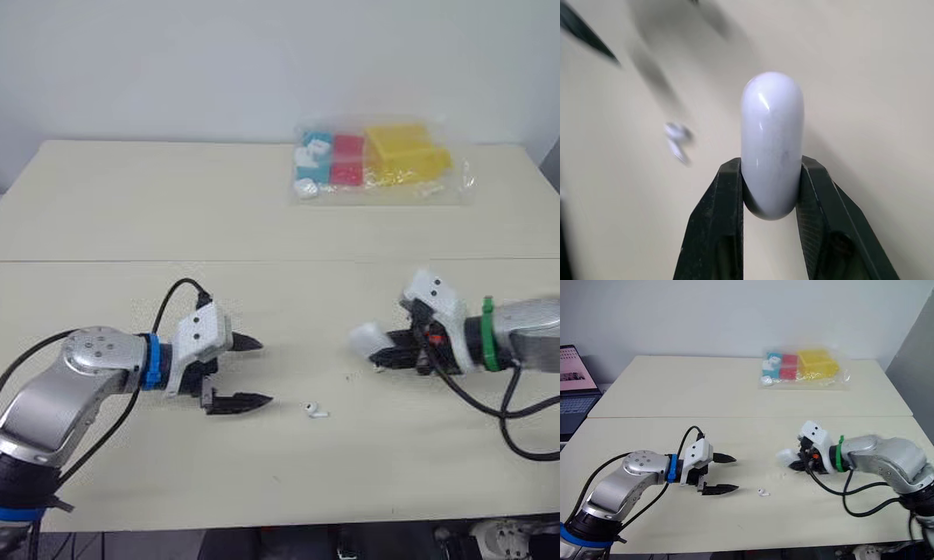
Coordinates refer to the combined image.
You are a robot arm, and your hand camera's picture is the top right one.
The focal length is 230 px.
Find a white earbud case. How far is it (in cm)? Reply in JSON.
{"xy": [771, 134], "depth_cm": 7.1}
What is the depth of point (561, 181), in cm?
20.4
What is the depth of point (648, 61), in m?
0.22
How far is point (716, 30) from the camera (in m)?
0.22
